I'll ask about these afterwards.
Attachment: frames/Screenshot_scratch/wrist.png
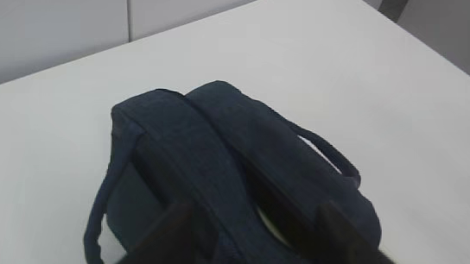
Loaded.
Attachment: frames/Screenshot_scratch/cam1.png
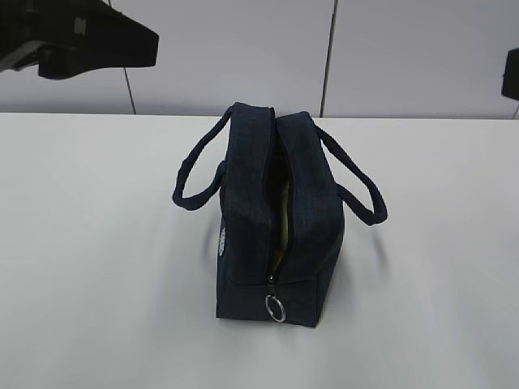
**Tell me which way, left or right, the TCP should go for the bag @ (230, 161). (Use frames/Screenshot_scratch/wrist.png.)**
left

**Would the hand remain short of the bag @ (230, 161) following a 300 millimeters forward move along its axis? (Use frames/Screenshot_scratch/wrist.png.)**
nope

